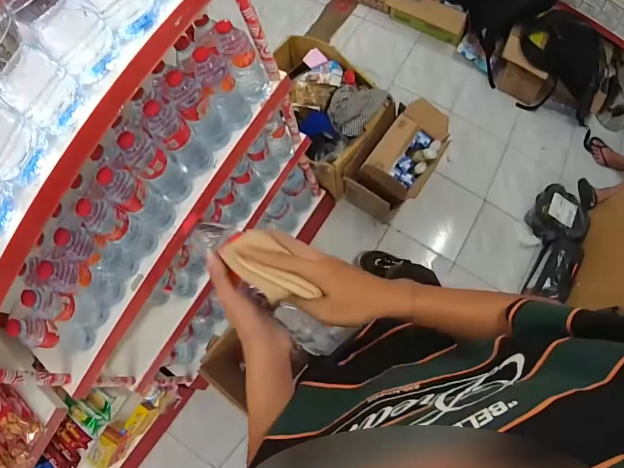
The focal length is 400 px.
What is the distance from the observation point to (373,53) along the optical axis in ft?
5.965

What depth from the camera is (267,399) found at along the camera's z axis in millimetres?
431

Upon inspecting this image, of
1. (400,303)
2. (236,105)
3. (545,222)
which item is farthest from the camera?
(545,222)

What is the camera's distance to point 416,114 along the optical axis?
137.5cm

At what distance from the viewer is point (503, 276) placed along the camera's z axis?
58.83 inches

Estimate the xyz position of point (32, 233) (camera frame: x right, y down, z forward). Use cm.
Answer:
(-38.0, 0.9, 45.6)

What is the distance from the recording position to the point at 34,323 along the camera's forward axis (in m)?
0.632

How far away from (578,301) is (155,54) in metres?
1.459

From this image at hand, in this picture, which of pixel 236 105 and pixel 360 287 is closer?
pixel 360 287

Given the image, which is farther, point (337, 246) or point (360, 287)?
point (337, 246)

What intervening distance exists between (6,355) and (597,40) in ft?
7.868

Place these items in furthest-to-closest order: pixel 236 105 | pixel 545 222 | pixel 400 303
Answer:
1. pixel 545 222
2. pixel 236 105
3. pixel 400 303

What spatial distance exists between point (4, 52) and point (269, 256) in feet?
1.301

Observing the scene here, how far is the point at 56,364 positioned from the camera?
2.537 ft

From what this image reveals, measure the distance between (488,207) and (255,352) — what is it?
143.4cm

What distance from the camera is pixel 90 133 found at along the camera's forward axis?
18.93 inches

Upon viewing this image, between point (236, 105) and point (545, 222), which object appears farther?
point (545, 222)

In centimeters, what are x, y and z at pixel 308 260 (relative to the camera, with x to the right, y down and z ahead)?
(-0.3, 2.9, 43.7)

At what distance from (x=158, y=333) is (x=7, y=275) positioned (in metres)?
0.672

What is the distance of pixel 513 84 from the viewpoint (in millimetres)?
1646

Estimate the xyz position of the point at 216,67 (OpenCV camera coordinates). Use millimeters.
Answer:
(-174, -309, 691)

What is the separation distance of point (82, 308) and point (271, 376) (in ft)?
1.755

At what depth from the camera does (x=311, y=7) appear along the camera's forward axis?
198.4 centimetres
